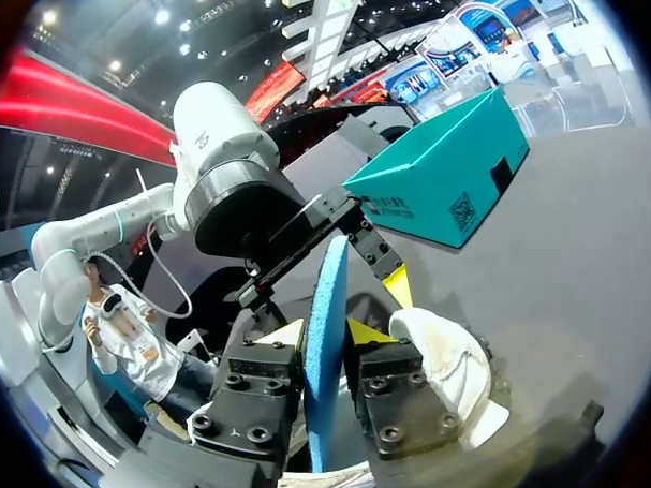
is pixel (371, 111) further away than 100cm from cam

yes

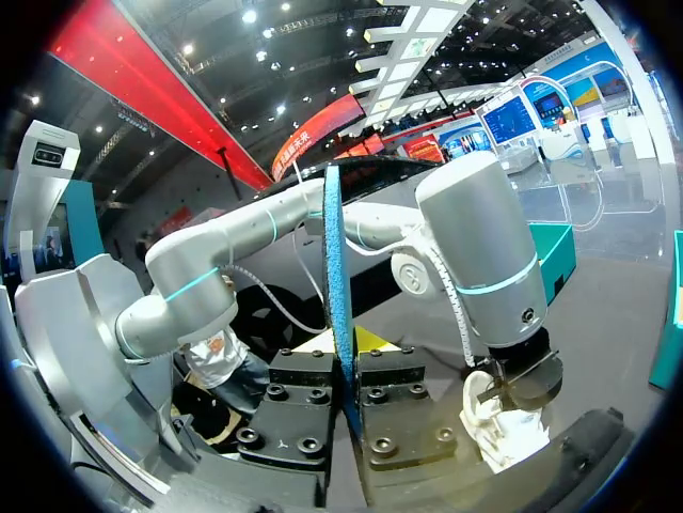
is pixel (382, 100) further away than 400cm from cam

yes

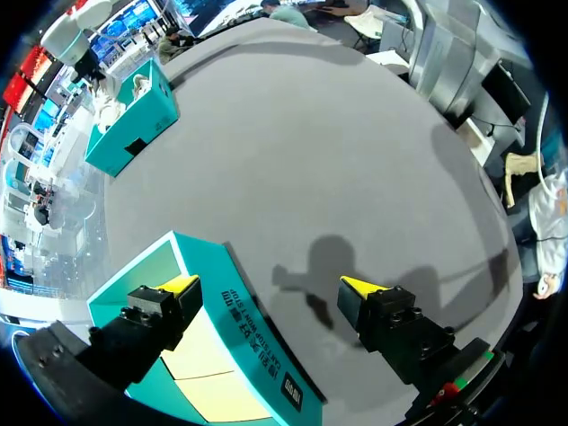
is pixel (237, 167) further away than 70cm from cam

no

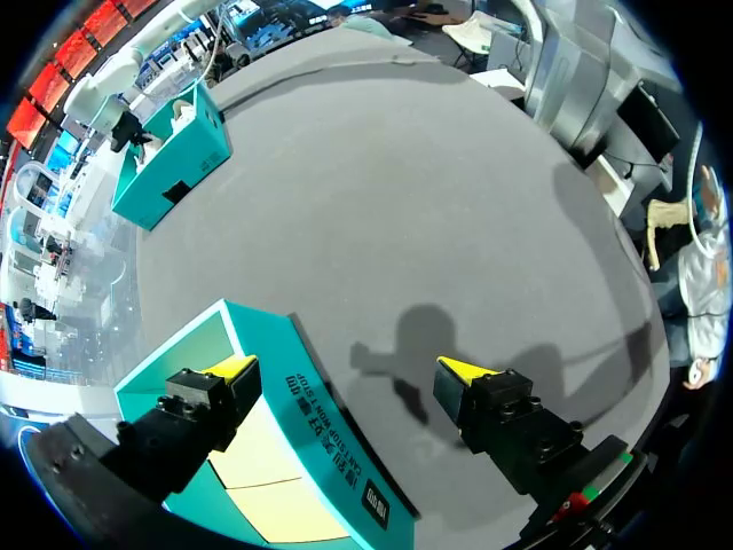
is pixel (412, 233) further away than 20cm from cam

yes

